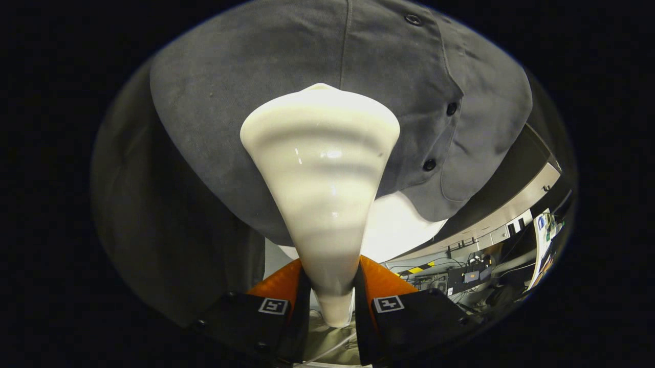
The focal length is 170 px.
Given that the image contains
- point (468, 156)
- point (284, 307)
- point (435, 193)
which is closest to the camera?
point (284, 307)

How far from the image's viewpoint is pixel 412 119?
0.111 m

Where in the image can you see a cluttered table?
(460, 278)

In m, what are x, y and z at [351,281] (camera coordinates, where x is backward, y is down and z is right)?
(-0.108, 0.079, 0.015)

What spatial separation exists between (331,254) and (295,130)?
0.309ft

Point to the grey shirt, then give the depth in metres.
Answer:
(245, 92), 0.081 metres

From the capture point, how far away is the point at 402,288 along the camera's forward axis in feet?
0.267

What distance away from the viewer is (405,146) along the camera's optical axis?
0.131m

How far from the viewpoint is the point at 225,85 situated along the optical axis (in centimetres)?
7.1

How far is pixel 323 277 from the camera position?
0.105 metres

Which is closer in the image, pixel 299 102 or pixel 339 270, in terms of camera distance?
pixel 299 102

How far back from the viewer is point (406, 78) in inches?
3.19

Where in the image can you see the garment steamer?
[322, 168]

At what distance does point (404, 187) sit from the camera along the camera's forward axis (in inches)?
6.99

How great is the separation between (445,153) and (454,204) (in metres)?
0.120

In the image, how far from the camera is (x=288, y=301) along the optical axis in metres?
0.069

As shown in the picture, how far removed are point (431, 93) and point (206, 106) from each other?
0.545ft

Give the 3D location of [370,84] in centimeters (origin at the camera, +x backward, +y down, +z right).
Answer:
(-8.7, -8.1, 2.5)

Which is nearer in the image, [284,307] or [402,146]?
[284,307]

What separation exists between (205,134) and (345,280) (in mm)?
166
